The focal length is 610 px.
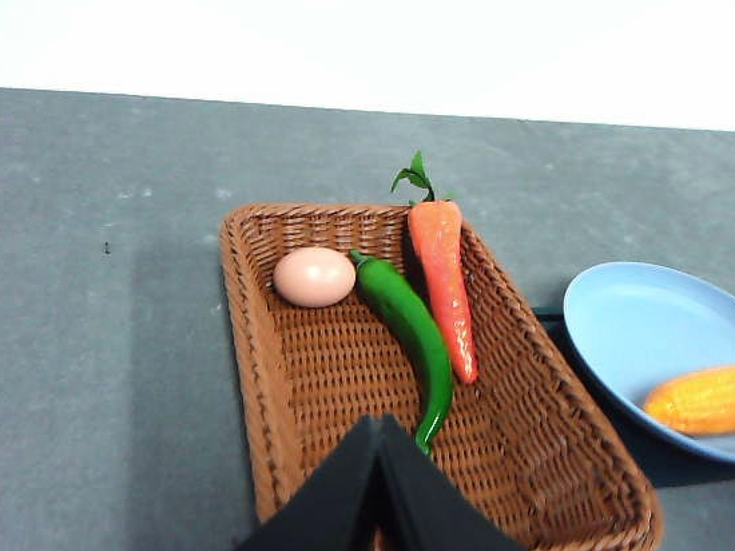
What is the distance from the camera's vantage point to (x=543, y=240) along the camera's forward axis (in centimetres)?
61.1

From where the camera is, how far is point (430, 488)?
3.51 inches

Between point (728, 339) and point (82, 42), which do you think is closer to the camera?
point (728, 339)

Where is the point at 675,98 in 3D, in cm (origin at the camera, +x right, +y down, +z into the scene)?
(45.8, -26.4, 90.5)

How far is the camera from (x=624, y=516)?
0.304 m

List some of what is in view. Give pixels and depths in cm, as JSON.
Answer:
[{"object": "green pepper", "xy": [409, 325], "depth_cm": 41.7}, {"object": "pinkish egg", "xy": [314, 276], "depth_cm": 42.8}, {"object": "carrot", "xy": [444, 281], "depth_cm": 43.4}, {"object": "basket", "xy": [328, 393], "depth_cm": 39.0}, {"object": "corn", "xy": [726, 396], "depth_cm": 41.9}]

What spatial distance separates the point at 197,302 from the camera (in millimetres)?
451

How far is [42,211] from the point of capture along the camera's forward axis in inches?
19.84

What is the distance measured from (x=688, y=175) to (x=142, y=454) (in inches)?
29.74

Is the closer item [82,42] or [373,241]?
[373,241]

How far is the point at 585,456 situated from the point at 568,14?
62.6 cm

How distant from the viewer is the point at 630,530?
0.288 m

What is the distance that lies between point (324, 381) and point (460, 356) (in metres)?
0.094

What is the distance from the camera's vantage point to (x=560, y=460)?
1.137ft

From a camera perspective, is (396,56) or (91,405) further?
(396,56)

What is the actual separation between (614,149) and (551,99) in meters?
0.110

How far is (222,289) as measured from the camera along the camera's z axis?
468 millimetres

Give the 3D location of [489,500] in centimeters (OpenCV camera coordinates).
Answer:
(7.1, 13.1, 34.9)
